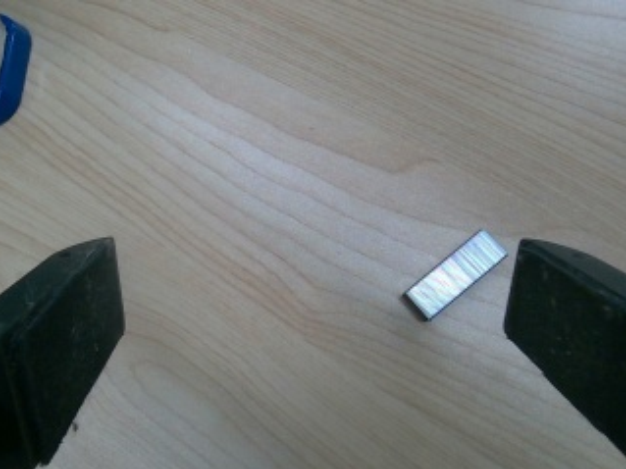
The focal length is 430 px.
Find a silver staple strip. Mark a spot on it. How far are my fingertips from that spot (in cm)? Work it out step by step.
Where the fingertips would meet: at (313, 260), depth ~ 11.2 cm
Silver staple strip: at (477, 256), depth ~ 14.8 cm
Forward = object depth - fingertip depth = 14.8 - 11.2 = 3.6 cm
Right of the fingertips ~ 6.0 cm
Down from the fingertips ~ 0.1 cm
Total distance = sqrt(forward**2 + right**2 + down**2) = sqrt(3.6**2 + 6.0**2 + 0.1**2) = 7.0 cm
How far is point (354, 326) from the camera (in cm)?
15.5
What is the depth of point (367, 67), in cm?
18.0
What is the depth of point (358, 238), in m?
0.162
